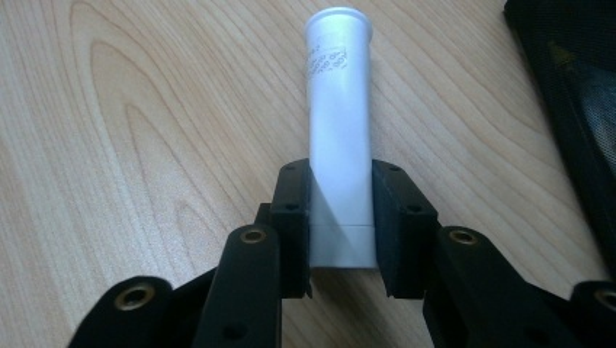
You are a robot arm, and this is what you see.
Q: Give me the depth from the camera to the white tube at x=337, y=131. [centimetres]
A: It's roughly 9.4 centimetres from the lens.
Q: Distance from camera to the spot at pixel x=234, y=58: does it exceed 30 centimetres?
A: no
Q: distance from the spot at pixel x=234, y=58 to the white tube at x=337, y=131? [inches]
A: They're about 2.7 inches apart.
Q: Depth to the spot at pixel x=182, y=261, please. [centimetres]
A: About 10.6 centimetres from the camera.
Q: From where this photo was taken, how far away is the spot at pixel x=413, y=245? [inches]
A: Estimated at 2.9 inches.
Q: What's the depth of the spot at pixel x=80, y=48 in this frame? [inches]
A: I'd estimate 5.4 inches.
